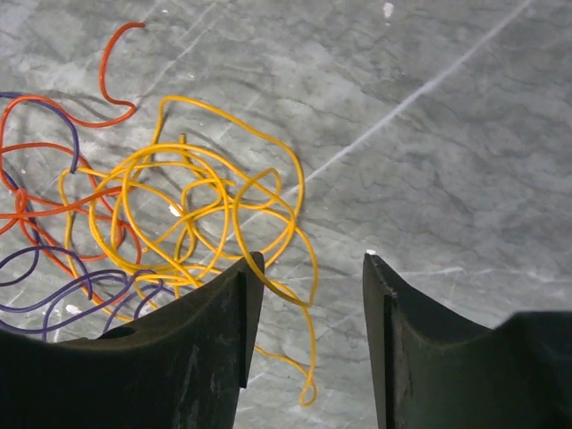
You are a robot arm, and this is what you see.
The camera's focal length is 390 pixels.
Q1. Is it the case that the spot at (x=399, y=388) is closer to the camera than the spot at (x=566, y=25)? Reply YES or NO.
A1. YES

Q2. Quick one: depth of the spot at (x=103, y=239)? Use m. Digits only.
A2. 0.210

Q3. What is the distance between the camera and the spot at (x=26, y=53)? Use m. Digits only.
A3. 0.177

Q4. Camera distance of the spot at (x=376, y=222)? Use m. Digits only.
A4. 0.184

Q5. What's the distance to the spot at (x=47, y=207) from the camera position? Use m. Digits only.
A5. 0.208

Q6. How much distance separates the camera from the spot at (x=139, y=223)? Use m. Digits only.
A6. 0.204

